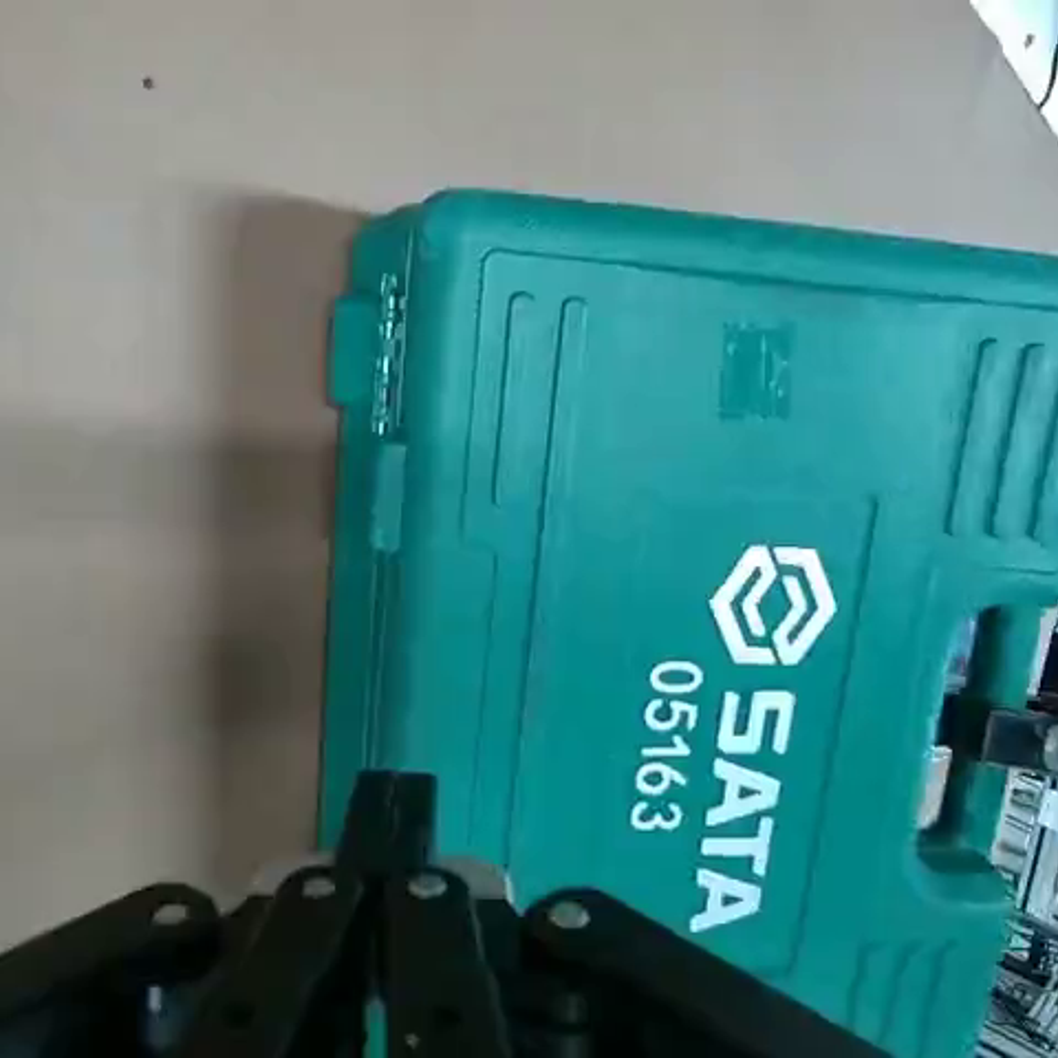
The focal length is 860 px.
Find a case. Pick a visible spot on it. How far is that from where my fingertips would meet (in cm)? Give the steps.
Where the fingertips would meet: pixel (399, 818), depth ≈ 15.6 cm
Case: pixel (688, 479), depth ≈ 22.8 cm
Ahead = object depth − fingertip depth = 22.8 − 15.6 = 7.2 cm
Right of the fingertips ≈ 7.3 cm
Down from the fingertips ≈ -6.7 cm
Distance = √(ahead² + right² + down²) = √(7.2² + 7.3² + (-6.7)²) = 12.2 cm
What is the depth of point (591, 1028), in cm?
10.0
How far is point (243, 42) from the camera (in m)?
0.270
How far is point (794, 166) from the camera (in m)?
0.513
